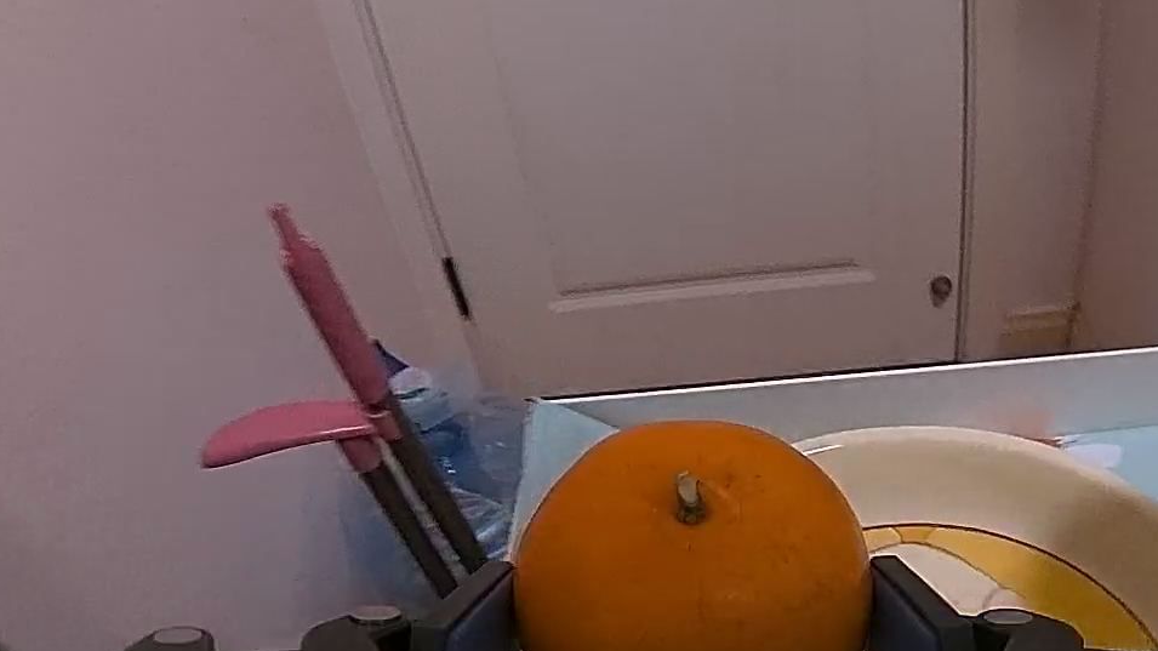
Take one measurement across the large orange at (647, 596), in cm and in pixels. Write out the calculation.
True span ≈ 5.4 cm
Edge pixels: (515, 596), (868, 596)
Apparent span = 868 - 515 = 353 px
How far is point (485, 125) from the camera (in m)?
1.171
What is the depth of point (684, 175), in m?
1.223
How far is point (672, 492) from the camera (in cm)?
13.3
